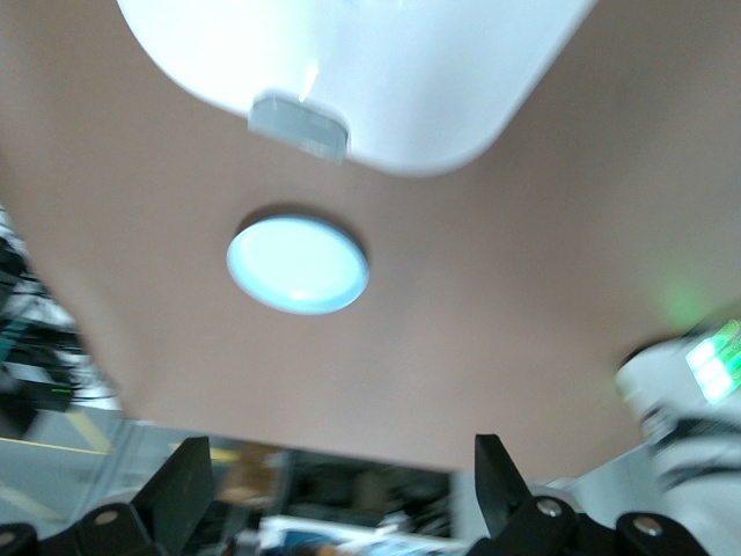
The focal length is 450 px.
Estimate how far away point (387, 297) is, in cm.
67.1
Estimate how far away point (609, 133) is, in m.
0.44
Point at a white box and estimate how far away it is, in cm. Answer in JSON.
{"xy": [382, 70], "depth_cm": 26.4}
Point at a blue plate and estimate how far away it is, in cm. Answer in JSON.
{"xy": [298, 264], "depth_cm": 63.1}
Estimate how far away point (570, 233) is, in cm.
54.6
